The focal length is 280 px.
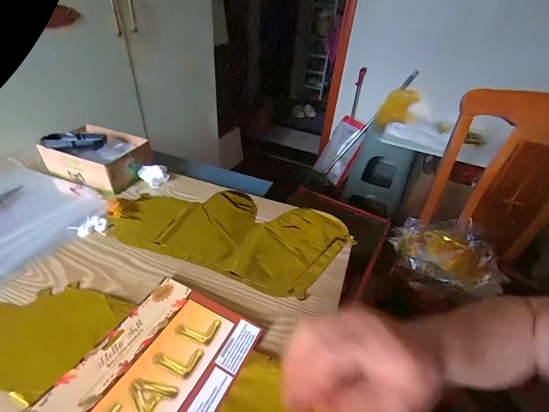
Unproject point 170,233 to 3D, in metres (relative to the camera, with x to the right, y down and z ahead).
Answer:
(-0.184, 0.049, 0.488)

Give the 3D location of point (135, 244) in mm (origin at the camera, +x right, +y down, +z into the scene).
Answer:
(-233, 65, 463)

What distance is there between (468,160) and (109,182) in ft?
7.985

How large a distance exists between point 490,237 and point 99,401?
40.59 inches

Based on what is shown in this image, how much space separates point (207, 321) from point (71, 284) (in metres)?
0.209

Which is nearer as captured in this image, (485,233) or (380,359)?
(380,359)

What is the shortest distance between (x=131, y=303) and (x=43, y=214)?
0.951ft

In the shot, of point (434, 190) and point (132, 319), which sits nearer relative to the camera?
point (132, 319)

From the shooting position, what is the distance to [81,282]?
396 mm

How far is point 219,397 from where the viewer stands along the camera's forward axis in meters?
0.290

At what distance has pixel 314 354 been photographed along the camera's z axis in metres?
0.186

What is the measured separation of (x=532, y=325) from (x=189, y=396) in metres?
0.350

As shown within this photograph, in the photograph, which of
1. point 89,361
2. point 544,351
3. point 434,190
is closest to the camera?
point 544,351

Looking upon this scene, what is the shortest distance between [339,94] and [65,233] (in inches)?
81.25

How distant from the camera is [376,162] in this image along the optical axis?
5.872 feet

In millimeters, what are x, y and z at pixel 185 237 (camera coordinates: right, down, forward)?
(-156, 55, 482)

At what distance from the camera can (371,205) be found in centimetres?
209.1

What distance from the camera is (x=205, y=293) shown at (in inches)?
15.22

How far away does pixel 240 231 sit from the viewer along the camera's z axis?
501mm

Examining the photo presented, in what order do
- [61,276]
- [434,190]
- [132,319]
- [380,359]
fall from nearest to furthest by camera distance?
[380,359], [132,319], [61,276], [434,190]

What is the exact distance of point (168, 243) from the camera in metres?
0.467

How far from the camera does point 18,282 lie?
1.279 ft

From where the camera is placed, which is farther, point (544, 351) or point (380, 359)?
point (544, 351)
